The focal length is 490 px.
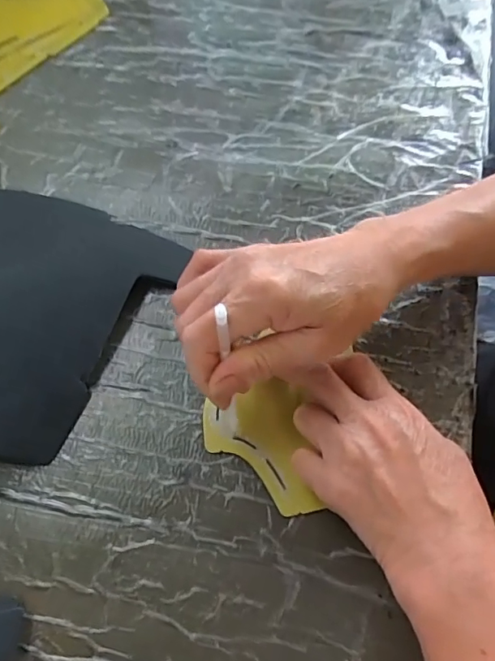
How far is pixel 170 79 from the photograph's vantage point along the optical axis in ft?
1.369

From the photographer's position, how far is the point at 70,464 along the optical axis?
0.984 ft

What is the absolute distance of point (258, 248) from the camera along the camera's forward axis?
24.9 cm

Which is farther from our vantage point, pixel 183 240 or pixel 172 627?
pixel 183 240

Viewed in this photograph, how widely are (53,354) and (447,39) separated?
0.389 meters

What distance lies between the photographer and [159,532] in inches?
11.17

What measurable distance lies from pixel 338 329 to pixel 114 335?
164 mm

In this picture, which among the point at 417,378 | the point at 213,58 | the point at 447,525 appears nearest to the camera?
the point at 447,525

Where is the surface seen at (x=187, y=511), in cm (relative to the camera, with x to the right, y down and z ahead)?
(-3.7, 10.9, 28.8)

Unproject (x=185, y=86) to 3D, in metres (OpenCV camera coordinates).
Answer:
(-0.050, -0.193, 0.414)

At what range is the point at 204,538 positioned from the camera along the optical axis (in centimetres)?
28.2

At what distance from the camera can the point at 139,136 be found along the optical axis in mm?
399

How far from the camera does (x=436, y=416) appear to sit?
307mm

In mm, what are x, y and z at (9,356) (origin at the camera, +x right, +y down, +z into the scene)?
(-148, 16, 301)

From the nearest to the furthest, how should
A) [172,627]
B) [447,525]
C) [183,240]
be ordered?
1. [447,525]
2. [172,627]
3. [183,240]

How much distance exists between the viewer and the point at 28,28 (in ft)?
1.405

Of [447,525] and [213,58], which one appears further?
[213,58]

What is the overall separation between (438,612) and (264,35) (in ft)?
1.424

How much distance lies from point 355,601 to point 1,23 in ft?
1.675

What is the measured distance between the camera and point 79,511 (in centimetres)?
28.8

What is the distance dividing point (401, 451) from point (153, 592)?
0.525ft

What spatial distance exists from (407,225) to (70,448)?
0.238 meters

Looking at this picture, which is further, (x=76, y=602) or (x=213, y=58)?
(x=213, y=58)
